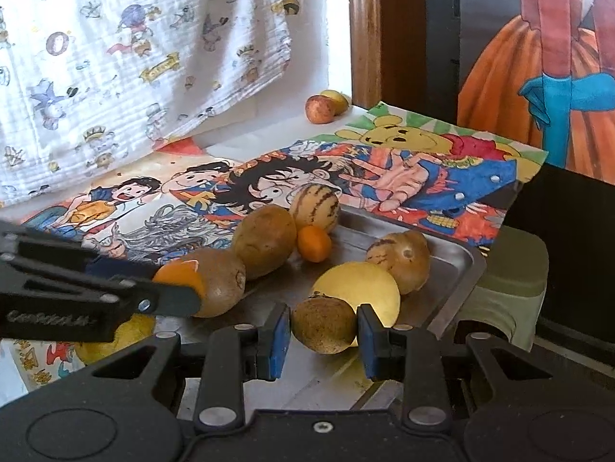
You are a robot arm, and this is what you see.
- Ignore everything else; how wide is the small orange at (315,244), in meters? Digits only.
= 0.030
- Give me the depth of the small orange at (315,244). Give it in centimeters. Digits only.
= 30.0
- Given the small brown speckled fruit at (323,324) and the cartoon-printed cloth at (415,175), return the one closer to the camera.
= small brown speckled fruit
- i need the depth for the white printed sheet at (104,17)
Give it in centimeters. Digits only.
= 36.1
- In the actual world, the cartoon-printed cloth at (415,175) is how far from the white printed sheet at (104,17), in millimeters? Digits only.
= 478
